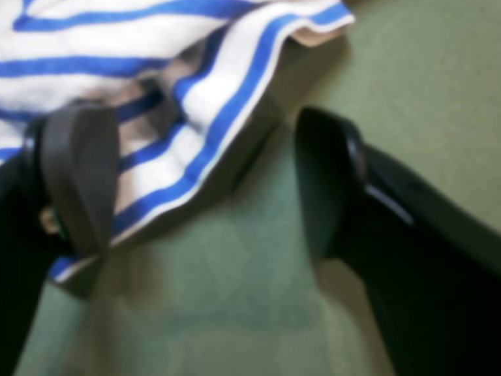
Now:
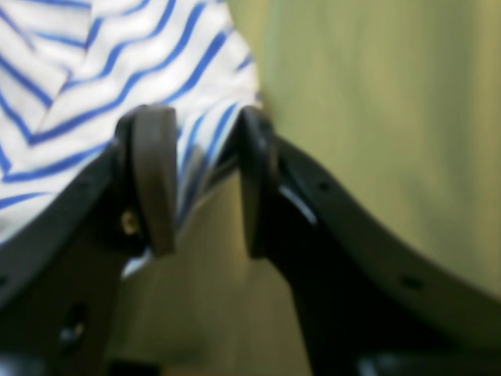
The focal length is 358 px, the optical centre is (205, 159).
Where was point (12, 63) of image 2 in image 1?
out of view
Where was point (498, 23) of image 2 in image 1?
out of view
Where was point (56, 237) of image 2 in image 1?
on the gripper
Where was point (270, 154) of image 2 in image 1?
on the gripper
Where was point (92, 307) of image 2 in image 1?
on the gripper
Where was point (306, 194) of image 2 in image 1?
on the gripper
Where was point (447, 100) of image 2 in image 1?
out of view
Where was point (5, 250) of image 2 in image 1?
on the gripper
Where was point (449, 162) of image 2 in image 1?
out of view
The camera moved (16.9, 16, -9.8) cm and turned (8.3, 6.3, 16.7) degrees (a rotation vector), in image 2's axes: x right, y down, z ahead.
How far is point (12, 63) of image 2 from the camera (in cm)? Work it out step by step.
In image 1: out of view, so can't triangulate
Depth ≈ 16.6 cm
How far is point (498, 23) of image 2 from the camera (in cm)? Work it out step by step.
In image 1: out of view, so can't triangulate
Depth ≈ 17.0 cm
